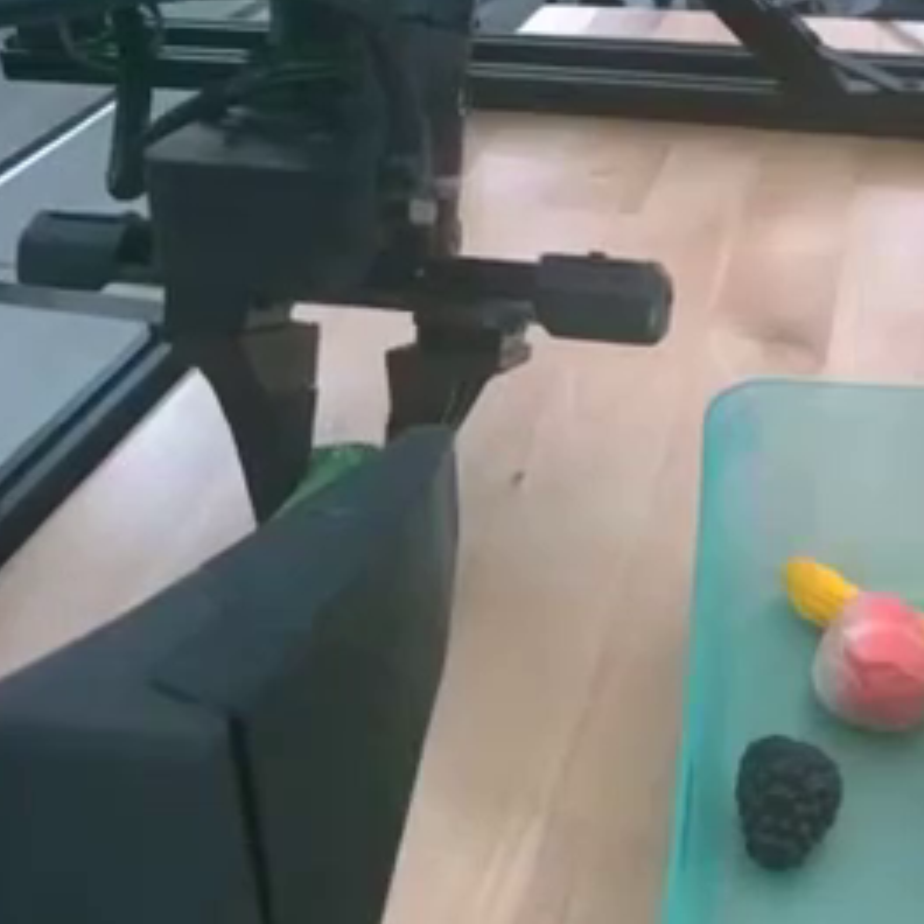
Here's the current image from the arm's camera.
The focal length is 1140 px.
Operator: Across, is the dark berry bigger than 0.04 m?
Robot: No.
